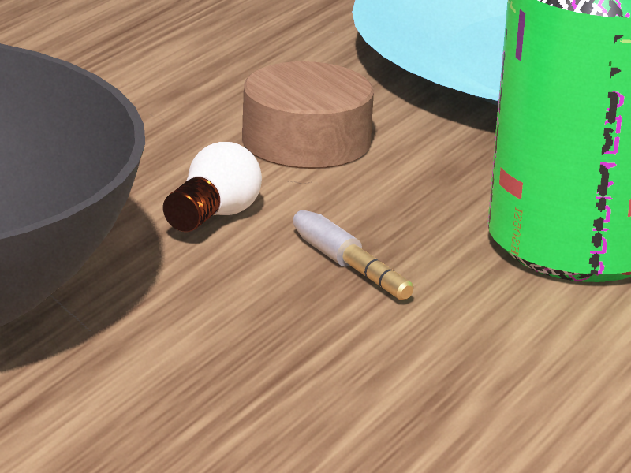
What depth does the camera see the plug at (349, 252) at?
Depth: 67.9 cm.
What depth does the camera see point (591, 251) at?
Depth: 67.2 cm.
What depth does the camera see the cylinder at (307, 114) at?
Depth: 73.9 cm.
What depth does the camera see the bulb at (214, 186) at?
Depth: 69.5 cm.
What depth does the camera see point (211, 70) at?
Depth: 82.2 cm.
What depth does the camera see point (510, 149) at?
Depth: 67.4 cm.
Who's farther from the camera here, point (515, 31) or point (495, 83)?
point (495, 83)
